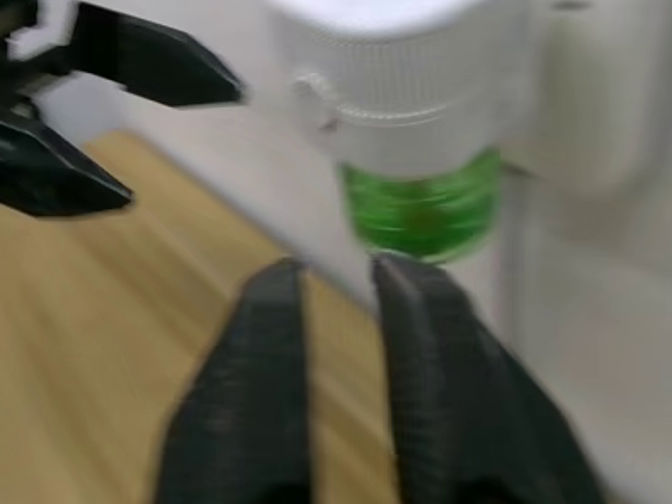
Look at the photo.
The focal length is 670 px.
Comparing how far the surface at (329, 7) and the surface at (17, 85) are from the camera, the nearer is the surface at (329, 7).
The camera's distance to the surface at (63, 273) is greater than its distance to the surface at (426, 297) by 15.0 inches.
For the surface at (152, 351) versus the surface at (84, 206), closer to the camera is the surface at (84, 206).
The depth of the surface at (284, 280) is 3.3 inches.
